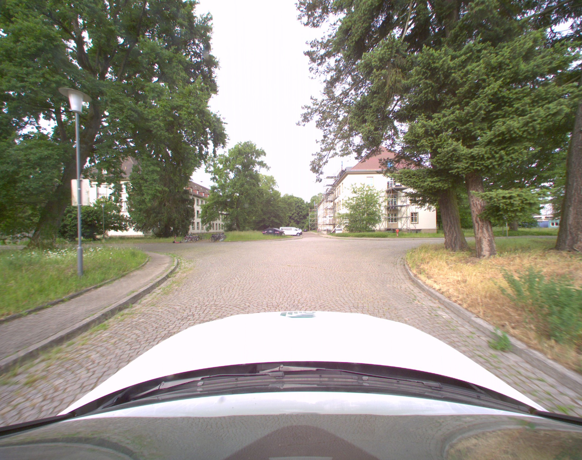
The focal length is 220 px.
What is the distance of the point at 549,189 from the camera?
19.4 ft

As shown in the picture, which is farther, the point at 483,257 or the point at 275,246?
the point at 275,246

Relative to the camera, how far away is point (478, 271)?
19.0 feet

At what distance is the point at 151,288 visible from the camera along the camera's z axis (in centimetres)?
599

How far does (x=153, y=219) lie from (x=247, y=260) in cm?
2794

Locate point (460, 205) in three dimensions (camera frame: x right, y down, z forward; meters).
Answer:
(7.76, -1.08, 10.23)

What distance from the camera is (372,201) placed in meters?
37.6

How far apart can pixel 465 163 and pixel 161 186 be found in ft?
54.7

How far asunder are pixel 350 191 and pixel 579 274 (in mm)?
38052

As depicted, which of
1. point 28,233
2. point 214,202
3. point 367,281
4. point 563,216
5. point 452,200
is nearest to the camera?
point 367,281

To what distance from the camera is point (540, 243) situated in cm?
777

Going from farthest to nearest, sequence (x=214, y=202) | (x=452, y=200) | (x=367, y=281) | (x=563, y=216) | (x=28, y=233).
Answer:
(x=214, y=202)
(x=28, y=233)
(x=452, y=200)
(x=563, y=216)
(x=367, y=281)

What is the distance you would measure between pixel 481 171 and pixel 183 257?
14.6 meters

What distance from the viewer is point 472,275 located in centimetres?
562

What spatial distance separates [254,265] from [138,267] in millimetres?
4566

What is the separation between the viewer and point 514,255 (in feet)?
21.9

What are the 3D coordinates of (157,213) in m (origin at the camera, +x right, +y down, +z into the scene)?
(-20.62, -2.30, 32.64)

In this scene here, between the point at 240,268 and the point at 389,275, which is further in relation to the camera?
the point at 240,268

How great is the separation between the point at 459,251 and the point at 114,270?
509 inches

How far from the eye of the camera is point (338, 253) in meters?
13.2

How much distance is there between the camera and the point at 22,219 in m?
16.6

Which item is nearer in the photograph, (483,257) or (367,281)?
(367,281)

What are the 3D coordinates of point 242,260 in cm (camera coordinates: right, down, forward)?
(-262, 156, 1093)
